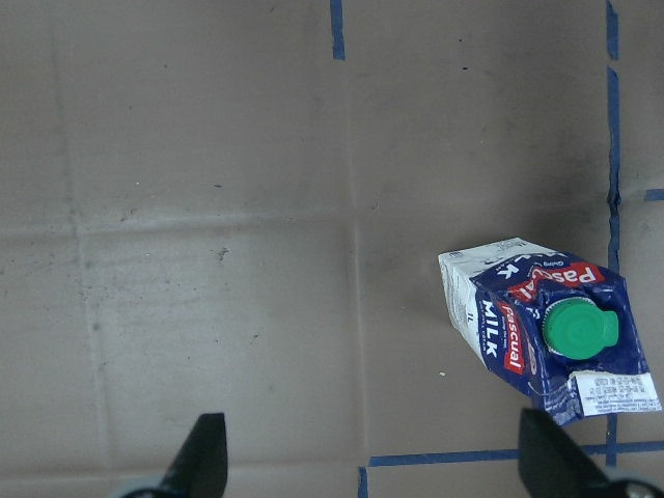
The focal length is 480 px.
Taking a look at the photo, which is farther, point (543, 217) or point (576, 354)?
point (543, 217)

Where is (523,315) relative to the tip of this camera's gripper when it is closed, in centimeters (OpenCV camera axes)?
(9.1, -2.1, 10.1)

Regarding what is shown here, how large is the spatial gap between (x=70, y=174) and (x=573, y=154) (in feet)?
1.484

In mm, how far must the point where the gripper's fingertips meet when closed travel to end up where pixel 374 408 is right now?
313

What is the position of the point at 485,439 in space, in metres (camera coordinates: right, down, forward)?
(0.144, 0.181, 0.459)

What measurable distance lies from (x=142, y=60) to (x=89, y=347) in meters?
0.268

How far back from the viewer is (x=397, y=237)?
439 mm

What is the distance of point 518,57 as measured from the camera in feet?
1.377

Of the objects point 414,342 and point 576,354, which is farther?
point 414,342

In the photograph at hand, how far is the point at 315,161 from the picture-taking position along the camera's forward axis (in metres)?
0.433

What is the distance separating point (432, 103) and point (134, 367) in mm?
368

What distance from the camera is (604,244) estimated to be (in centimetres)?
43.7

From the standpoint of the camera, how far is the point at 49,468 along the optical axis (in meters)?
0.471

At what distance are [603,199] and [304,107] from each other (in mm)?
280

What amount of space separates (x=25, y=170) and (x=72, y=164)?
4.4 cm

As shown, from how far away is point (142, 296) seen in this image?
1.473 ft

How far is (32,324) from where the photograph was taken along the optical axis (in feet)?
1.491

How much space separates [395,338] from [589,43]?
12.27 inches

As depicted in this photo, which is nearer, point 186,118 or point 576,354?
point 576,354

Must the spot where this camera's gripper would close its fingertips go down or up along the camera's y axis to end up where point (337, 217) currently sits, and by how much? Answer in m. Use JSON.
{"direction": "up", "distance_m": 0.086}

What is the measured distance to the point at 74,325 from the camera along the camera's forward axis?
17.85 inches

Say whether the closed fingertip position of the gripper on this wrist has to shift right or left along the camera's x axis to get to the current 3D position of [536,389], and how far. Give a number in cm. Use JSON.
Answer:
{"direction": "right", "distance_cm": 9.8}

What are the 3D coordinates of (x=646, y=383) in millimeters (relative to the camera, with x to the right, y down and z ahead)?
(163, 70, 250)

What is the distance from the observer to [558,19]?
0.416m

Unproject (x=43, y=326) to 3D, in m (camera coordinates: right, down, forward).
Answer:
(-0.275, 0.073, 0.454)
